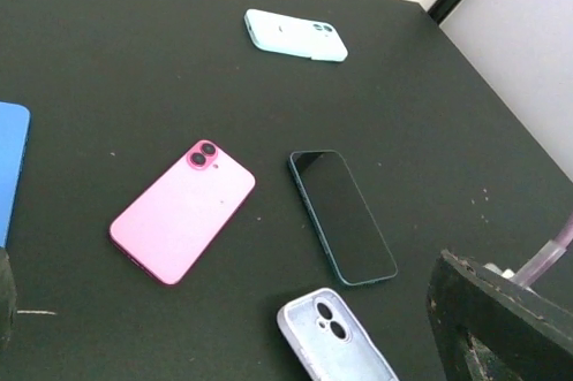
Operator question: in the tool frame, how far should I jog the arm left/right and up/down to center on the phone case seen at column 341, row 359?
right: 94 mm, down: 253 mm
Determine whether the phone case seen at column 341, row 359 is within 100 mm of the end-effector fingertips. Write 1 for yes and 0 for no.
0
